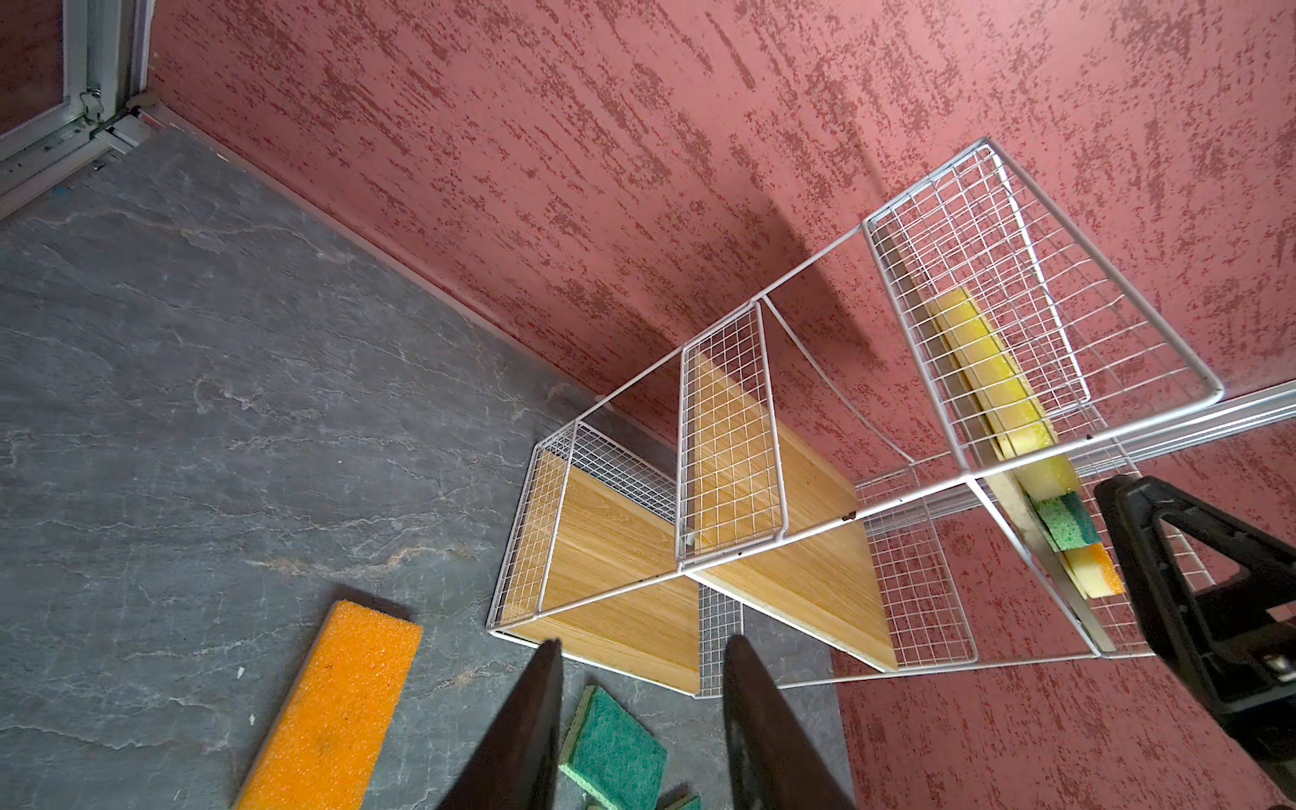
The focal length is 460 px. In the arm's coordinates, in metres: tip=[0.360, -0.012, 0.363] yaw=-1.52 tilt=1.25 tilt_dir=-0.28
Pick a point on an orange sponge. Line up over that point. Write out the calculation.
Orange sponge: pixel (312, 769)
Going straight down, the gripper lands at: (248, 744)
Gap right in the image ≈ 0.035 m
Gap up in the image ≈ -0.012 m
Image right, in the arm's axes = (cos(yaw), sin(yaw)) = (cos(-1.52), sin(-1.52)) = (0.051, -0.999)
Image up, in the arm's axes = (-sin(yaw), cos(yaw)) = (0.999, 0.051)
Move = gap right * image right + gap up * image up = 0.035 * (0.051, -0.999) + (-0.012) * (0.999, 0.051) = (-0.010, -0.036) m
New position = tip + move = (0.360, -0.012) + (-0.010, -0.036) = (0.350, -0.048) m
Distance to move = sqrt((-0.010)^2 + (-0.036)^2) = 0.037 m
Already lined up (within 0.02 m)? 0.037 >= 0.02, so no
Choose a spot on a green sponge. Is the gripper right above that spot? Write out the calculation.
Green sponge: pixel (614, 757)
Going straight down, the gripper lands at: (248, 744)
Gap right in the image ≈ 0.297 m
Gap up in the image ≈ -0.003 m
Image right, in the arm's axes = (cos(yaw), sin(yaw)) = (cos(-1.52), sin(-1.52)) = (0.051, -0.999)
Image up, in the arm's axes = (-sin(yaw), cos(yaw)) = (0.999, 0.051)
Move = gap right * image right + gap up * image up = 0.297 * (0.051, -0.999) + (-0.003) * (0.999, 0.051) = (0.012, -0.297) m
New position = tip + move = (0.360, -0.012) + (0.012, -0.297) = (0.372, -0.309) m
Distance to move = sqrt(0.012^2 + (-0.297)^2) = 0.297 m
Lined up (within 0.02 m)? 0.297 >= 0.02, so no
